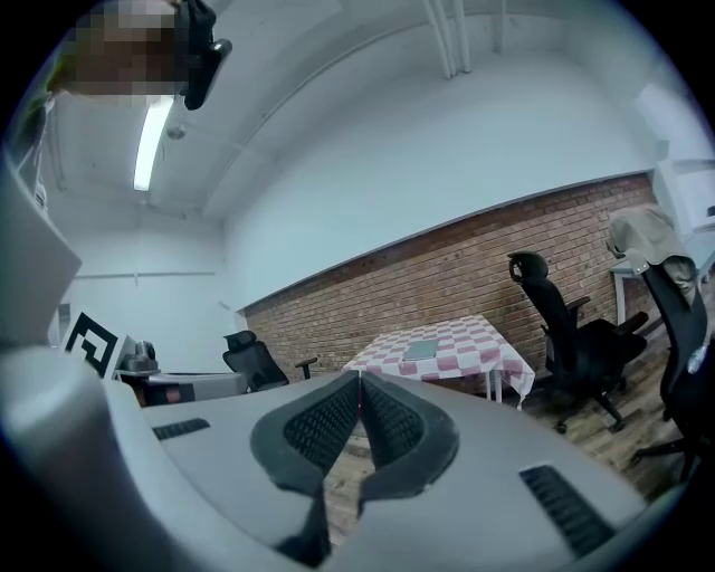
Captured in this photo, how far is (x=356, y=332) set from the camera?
151.8 cm

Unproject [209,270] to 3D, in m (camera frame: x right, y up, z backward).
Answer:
(-2.458, 0.264, -2.233)

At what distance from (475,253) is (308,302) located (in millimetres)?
1594

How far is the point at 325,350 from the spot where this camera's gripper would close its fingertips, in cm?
174.9

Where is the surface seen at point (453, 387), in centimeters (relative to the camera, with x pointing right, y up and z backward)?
(74.1, -79.6, -113.1)

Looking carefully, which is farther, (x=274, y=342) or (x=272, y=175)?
(x=274, y=342)

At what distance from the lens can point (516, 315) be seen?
93.1 centimetres

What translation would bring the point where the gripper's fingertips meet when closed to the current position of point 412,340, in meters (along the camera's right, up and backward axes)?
(0.338, -0.279, -0.898)

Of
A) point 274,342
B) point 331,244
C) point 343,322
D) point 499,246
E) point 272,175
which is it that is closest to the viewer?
point 499,246

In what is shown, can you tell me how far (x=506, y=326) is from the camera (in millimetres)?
965

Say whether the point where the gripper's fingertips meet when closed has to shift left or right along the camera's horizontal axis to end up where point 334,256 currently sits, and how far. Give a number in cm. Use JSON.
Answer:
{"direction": "left", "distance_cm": 20.7}

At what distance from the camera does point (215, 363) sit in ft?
6.375

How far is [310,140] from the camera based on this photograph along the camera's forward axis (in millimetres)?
1485

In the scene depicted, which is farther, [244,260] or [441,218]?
[244,260]

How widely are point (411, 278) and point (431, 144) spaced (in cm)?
104.9

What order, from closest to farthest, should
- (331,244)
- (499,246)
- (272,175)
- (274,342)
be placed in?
1. (499,246)
2. (331,244)
3. (272,175)
4. (274,342)

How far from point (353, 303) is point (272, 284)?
1.035 m

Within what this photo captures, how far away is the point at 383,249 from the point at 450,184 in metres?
0.696

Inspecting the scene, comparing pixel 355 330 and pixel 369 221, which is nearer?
pixel 369 221

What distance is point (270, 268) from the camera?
6.045 feet

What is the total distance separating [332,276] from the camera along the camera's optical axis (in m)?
1.611

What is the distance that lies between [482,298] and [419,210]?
0.764 meters

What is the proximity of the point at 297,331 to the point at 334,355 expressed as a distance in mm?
555

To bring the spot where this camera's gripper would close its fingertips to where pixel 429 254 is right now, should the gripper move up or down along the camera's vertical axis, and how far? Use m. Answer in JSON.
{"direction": "up", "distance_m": 0.299}

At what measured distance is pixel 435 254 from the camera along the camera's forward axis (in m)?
1.182

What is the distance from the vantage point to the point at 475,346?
2.043 feet

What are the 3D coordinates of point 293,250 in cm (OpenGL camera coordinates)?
(-67.9, 37.1, -164.8)
